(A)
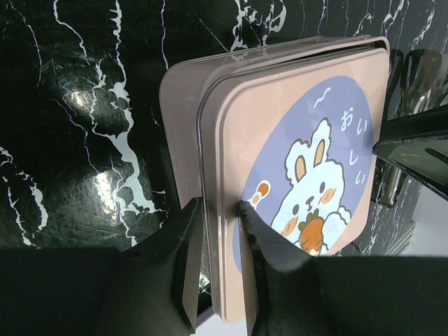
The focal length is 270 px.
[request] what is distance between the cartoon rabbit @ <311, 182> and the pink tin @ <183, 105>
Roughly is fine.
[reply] 4 inches.
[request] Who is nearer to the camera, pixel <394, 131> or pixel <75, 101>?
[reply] Pixel <75, 101>.
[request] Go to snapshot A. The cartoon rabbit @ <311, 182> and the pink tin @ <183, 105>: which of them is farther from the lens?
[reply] The cartoon rabbit.
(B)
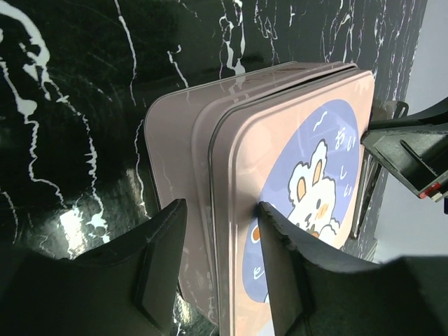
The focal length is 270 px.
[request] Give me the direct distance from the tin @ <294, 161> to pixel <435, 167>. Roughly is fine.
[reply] 7 inches.
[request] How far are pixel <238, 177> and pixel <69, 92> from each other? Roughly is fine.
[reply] 4 inches.
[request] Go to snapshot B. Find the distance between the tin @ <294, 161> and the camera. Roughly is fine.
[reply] 6 inches.
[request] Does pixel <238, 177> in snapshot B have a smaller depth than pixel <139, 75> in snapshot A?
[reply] Yes.
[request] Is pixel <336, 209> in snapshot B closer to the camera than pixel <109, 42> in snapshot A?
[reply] No.
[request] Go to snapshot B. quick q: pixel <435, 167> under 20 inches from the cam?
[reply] Yes.
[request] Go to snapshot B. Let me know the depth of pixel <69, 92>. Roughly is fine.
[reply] 5 inches.
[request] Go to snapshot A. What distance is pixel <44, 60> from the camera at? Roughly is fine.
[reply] 5 inches.
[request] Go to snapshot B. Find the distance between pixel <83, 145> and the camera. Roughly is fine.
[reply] 5 inches.
